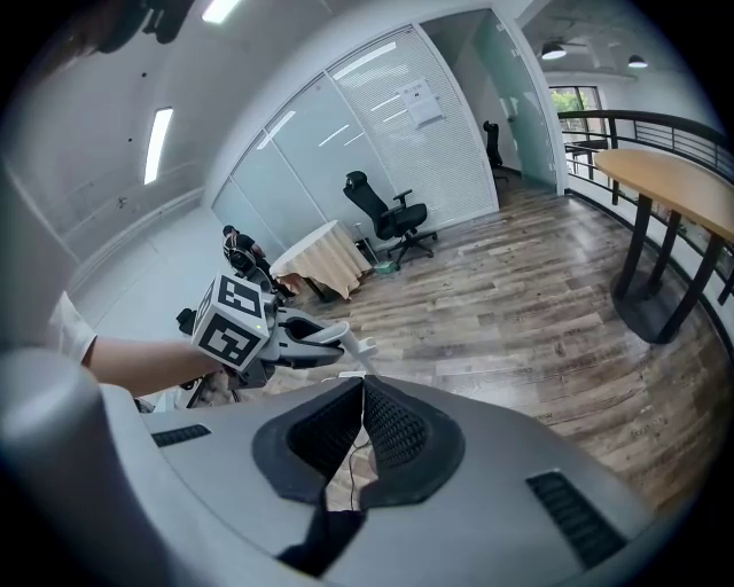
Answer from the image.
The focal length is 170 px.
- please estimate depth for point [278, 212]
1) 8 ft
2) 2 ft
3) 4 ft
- 1) 8 ft
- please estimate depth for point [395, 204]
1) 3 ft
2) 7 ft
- 2) 7 ft
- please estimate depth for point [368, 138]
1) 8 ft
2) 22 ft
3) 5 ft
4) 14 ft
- 3) 5 ft
